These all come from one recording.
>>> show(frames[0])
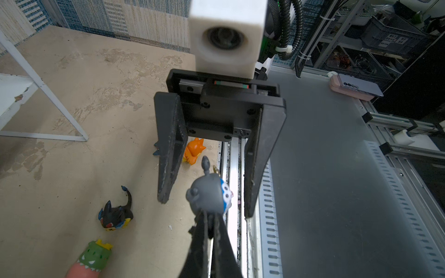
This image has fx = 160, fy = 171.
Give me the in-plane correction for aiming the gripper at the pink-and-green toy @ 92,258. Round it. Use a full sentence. To face the pink-and-green toy @ 92,258 head-on, the hand should translate 0.18 meters left and 0.18 meters down.
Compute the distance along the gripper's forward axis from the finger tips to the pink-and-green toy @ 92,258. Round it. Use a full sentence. Depth-wise, along the approach, the pink-and-green toy @ 92,258 lies in front of the fingers by 0.07 meters.
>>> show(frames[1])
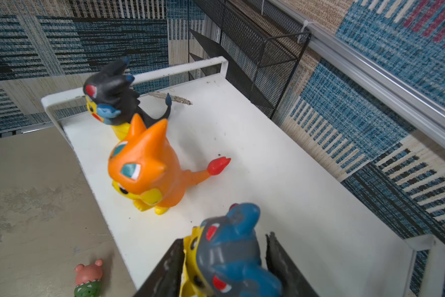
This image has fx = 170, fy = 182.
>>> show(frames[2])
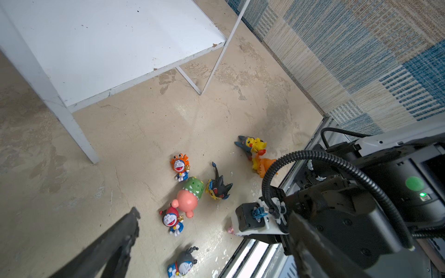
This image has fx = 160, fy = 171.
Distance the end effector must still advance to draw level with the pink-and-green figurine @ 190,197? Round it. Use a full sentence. Measured along the approach axis, the fingertips are short of the pink-and-green figurine @ 190,197 by 0.15 meters.
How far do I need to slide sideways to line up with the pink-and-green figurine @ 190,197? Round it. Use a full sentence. The side offset from the fingertips to the pink-and-green figurine @ 190,197 works out to 0.04 meters left.
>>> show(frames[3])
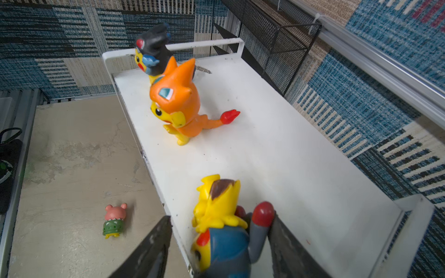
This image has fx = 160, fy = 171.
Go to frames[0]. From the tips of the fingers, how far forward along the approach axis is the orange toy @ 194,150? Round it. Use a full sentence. Along the gripper's pointing direction, the orange toy @ 194,150 lies ahead of the fingertips by 0.25 meters.
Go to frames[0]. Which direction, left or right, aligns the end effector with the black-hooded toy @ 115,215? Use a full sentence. With respect to the fingers, the black-hooded toy @ 115,215 is located on the left.
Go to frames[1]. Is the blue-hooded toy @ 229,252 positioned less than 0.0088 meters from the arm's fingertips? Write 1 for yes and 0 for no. 0
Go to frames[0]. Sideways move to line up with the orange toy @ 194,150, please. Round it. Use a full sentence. I need to move sideways to line up with the orange toy @ 194,150, and the move is 0.04 meters left.
